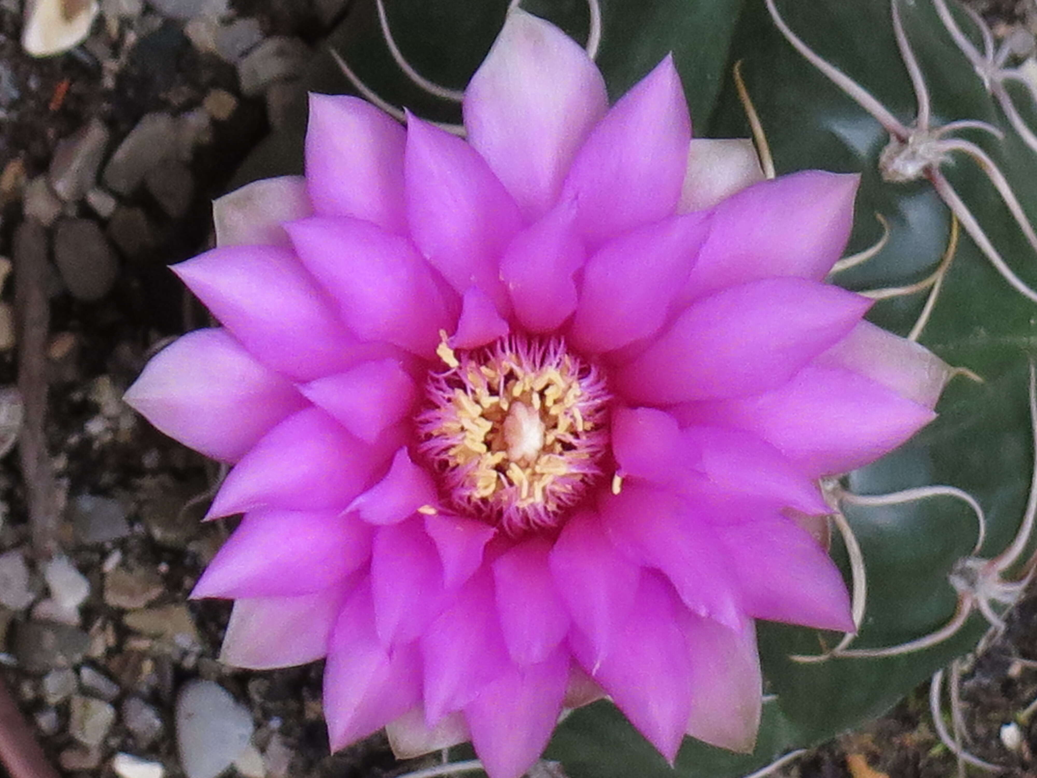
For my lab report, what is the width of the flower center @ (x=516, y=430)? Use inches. Roughly 0.5 inches.
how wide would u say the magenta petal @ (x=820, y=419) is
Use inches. Roughly 0.3 inches.
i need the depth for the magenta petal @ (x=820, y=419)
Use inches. Roughly 4.3 inches.
